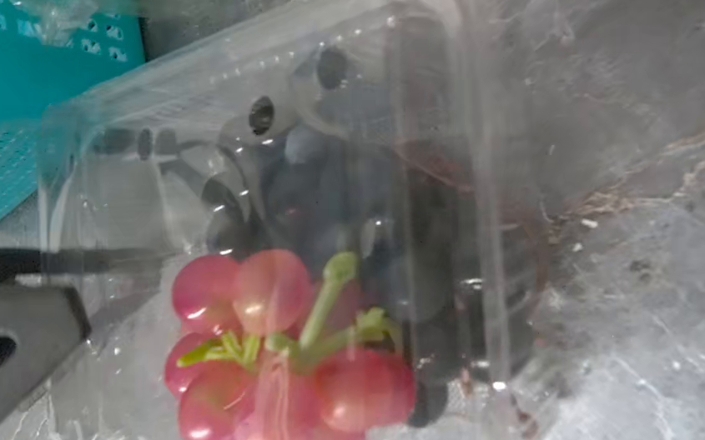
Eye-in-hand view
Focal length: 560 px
<question>Is the point at <626, 257> or is the point at <38, 94> the farther one from the camera?</question>
<answer>The point at <38, 94></answer>
<question>Depth to the point at <627, 427>, please.</question>
<answer>0.146 m</answer>
<question>Could you tell me how far apart the point at <616, 96> and the point at <636, 387> really are?</question>
<answer>0.073 m</answer>
<question>how far away is the point at <578, 50> from the camera in this shot</question>
<answer>0.146 m</answer>
<question>How far does the camera sit from the point at <616, 96>?</question>
<answer>0.140 m</answer>
<question>The point at <655, 157> is how far from the camera?</question>
<answer>0.135 m</answer>
